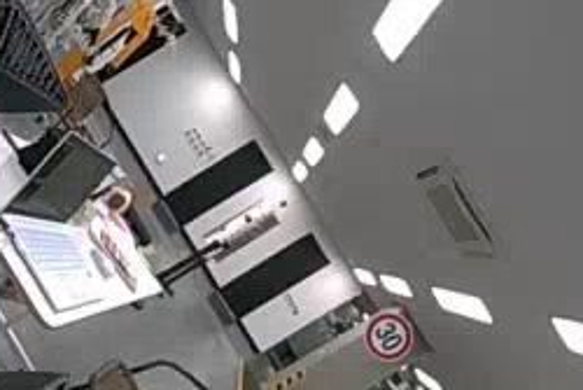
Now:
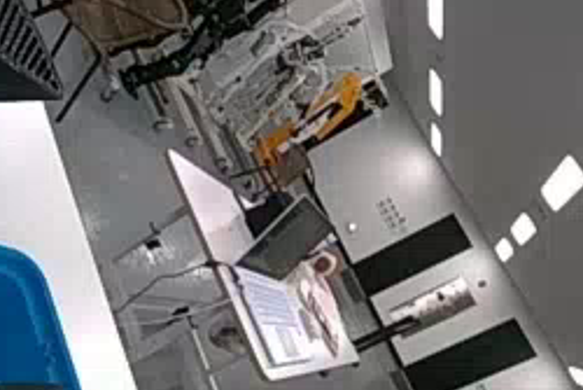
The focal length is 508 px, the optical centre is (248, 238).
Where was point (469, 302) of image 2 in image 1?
[274, 222]
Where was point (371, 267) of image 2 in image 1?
[183, 196]
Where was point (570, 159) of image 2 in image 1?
[344, 87]
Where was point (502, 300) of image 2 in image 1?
[301, 217]
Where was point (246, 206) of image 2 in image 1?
[18, 145]
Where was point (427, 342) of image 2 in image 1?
[239, 262]
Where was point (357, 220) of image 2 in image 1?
[165, 150]
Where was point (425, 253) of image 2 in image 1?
[231, 179]
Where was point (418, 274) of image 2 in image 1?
[227, 200]
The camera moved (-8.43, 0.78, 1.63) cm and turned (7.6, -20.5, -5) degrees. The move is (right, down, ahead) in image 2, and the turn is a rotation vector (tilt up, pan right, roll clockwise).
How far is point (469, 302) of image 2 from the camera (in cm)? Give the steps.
Same point in image 1: (274, 222)
Lens distortion: small
Without the rotation = (274, 222) rotated by (-7.6, 20.5, 5) degrees = (467, 303)
Disparity in x = 467 - 469 = -2 px, too small to triangulate
Depth by eye ≈ 830.1 cm
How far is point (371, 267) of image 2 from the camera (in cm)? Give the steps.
Same point in image 1: (183, 196)
Lens distortion: small
Without the rotation = (183, 196) rotated by (-7.6, 20.5, 5) degrees = (368, 267)
Disparity in x = 368 - 371 = -3 px, too small to triangulate
Depth by eye ≈ 855.3 cm
